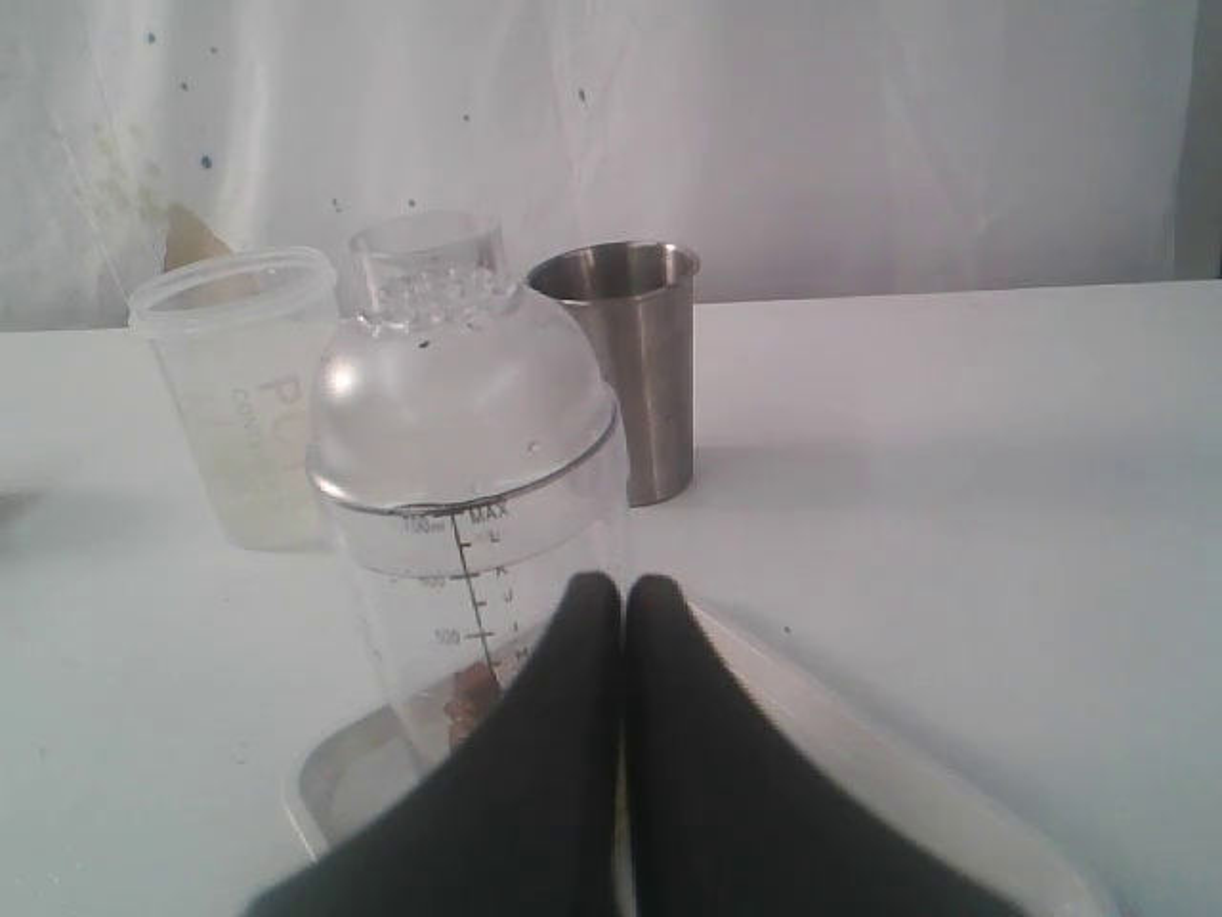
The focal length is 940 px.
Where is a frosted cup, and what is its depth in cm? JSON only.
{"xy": [239, 325], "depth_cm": 44.9}
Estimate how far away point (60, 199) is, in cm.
86.0
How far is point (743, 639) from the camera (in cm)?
38.5
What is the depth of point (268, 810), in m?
0.35
